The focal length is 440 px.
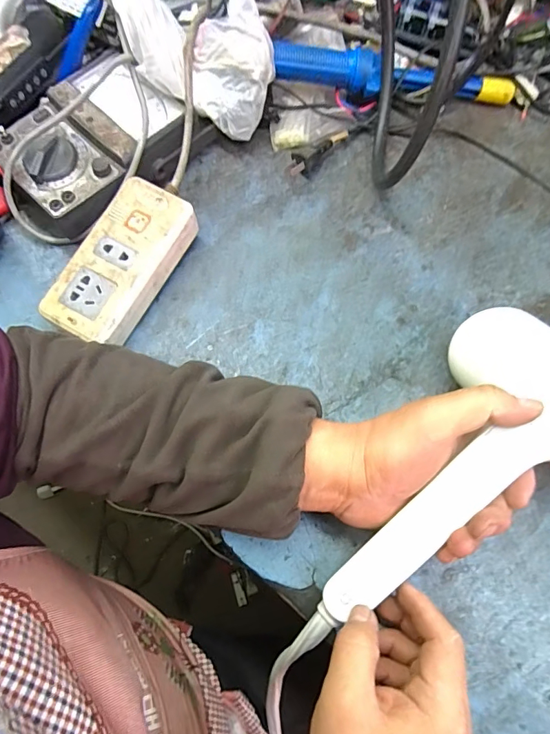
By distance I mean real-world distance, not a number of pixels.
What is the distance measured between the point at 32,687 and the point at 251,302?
32.2cm

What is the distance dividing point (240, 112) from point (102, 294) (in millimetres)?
212

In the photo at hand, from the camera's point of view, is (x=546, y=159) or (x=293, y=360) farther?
(x=546, y=159)

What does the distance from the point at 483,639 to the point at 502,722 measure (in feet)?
0.176

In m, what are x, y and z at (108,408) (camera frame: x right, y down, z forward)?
(-0.109, 0.030, 0.279)

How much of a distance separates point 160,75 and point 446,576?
48.3 cm

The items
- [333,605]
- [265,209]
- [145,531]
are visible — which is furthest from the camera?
[145,531]

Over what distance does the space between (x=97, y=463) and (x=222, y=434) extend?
0.087 metres

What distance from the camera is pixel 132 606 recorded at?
376 millimetres

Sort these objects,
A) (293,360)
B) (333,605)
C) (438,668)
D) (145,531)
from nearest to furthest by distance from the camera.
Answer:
(438,668) < (333,605) < (293,360) < (145,531)

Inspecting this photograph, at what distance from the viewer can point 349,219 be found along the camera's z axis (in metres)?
0.447

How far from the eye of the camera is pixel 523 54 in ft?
1.716

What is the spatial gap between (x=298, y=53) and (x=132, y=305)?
0.972 ft

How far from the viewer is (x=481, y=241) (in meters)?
0.439

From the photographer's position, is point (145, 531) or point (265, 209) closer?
point (265, 209)

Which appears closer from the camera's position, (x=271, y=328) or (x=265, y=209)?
(x=271, y=328)

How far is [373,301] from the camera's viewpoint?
0.411 m

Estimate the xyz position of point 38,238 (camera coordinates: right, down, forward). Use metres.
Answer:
(-0.227, -0.116, 0.433)

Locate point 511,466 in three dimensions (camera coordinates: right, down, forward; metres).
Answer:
(0.147, 0.066, 0.272)

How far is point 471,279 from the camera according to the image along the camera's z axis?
421 millimetres

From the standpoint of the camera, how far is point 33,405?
0.275m

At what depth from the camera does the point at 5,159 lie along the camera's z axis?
1.379 feet

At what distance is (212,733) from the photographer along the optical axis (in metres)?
0.361
